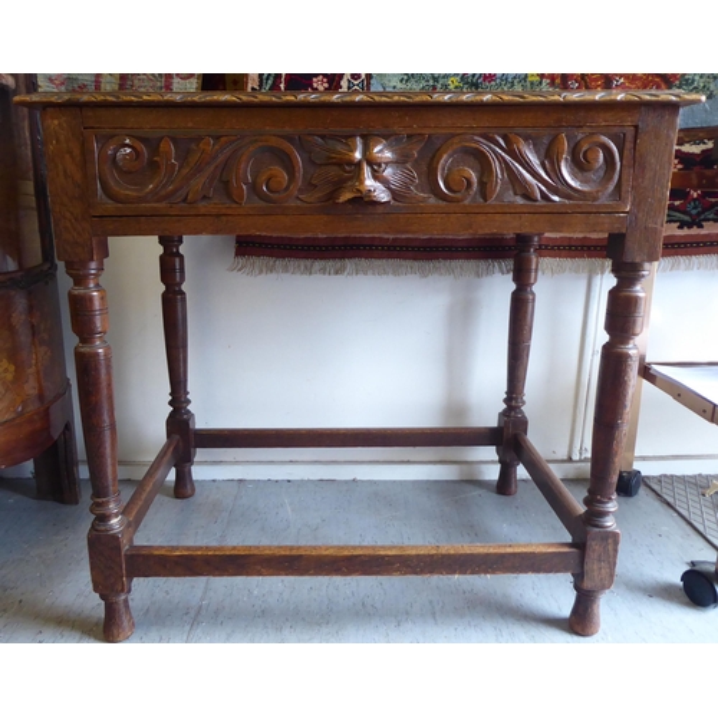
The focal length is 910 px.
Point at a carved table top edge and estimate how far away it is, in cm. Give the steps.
Pixel: (376, 96)
Edges: (15, 102), (704, 96)
Apparent size = √((704 − 15)² + (102 − 96)²) = 689 px
Actual size ≈ 85.0 cm
Distance from the camera = focal length × actual size / apparent size = 910 × 85.0 / 689 = 112.3 cm
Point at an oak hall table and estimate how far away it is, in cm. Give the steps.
Pixel: (341, 201)
Edges: (71, 310), (656, 253)
Apparent size = √((656 − 71)² + (310 − 253)²) = 588 px
Actual size ≈ 75.4 cm
Distance from the camera = focal length × actual size / apparent size = 910 × 75.4 / 588 = 116.7 cm
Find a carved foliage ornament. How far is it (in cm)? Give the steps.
Pixel: (356, 167)
Edges: (98, 171), (619, 167)
Apparent size = √((619 − 98)² + (171 − 167)²) = 521 px
Actual size ≈ 66.4 cm
Distance from the camera = focal length × actual size / apparent size = 910 × 66.4 / 521 = 116.0 cm
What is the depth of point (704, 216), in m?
1.606
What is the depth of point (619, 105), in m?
1.138
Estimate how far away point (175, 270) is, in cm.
158.7
